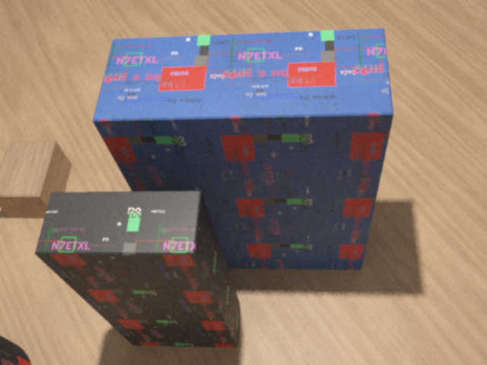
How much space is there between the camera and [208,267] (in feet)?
0.986

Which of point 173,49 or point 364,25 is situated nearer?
point 173,49

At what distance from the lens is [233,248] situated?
41.6 centimetres

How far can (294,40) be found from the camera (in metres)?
0.299

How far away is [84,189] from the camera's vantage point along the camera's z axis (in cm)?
51.0

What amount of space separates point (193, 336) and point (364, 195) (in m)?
0.163

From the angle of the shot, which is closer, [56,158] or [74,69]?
[56,158]

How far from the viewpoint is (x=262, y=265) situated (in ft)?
1.447

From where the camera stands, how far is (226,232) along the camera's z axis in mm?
392

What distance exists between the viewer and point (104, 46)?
23.92 inches

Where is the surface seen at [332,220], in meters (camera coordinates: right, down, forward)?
(0.061, 0.026, 0.368)

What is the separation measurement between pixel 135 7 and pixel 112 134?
388 millimetres

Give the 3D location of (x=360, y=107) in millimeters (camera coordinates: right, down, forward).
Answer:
(58, -37, 270)

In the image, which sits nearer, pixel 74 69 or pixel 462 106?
pixel 462 106

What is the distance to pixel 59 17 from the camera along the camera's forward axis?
641 mm

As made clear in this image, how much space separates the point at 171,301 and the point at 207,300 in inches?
0.89

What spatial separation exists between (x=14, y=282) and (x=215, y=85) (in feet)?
0.954
